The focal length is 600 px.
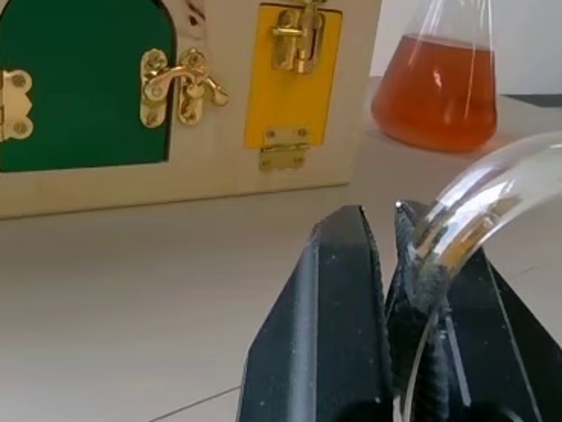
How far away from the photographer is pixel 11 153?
9.27 inches

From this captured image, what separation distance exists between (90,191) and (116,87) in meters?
0.05

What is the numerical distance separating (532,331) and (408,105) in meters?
0.38

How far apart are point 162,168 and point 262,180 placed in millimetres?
57

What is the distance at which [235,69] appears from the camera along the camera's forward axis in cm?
27.2

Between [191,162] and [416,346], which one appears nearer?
[416,346]

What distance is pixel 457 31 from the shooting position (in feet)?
1.35

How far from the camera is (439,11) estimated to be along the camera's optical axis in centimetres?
41.1

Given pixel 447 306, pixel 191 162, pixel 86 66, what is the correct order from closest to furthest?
pixel 447 306, pixel 86 66, pixel 191 162

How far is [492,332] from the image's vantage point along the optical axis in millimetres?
66

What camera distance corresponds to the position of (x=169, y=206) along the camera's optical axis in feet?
0.92

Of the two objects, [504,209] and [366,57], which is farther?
[366,57]

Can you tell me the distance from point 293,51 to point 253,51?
0.073 feet

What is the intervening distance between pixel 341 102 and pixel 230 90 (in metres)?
0.07

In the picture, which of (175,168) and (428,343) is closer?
(428,343)

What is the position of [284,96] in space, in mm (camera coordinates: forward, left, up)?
(294, -2, 57)

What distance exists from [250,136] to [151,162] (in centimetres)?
5.1

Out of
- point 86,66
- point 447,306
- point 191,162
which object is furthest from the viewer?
point 191,162

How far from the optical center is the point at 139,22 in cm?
24.0

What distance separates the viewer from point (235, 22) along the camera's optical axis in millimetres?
262

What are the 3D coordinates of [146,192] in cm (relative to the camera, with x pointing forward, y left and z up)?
(27.4, 6.0, 0.9)

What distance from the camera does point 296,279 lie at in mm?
75

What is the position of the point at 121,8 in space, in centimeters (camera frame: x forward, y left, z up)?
(23.4, 6.3, 8.0)
